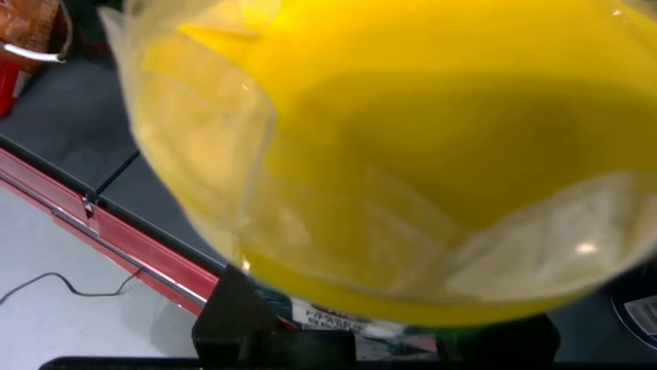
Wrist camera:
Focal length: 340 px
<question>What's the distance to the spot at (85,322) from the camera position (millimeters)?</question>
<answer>1149 mm</answer>
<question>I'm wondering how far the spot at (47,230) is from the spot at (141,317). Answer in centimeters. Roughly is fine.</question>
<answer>52 cm</answer>
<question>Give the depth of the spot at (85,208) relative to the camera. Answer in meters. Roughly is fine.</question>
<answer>0.33 m</answer>
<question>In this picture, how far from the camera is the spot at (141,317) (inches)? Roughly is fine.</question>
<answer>45 in</answer>
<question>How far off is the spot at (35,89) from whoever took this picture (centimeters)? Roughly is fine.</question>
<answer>40 cm</answer>
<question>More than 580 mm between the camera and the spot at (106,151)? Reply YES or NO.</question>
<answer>NO</answer>
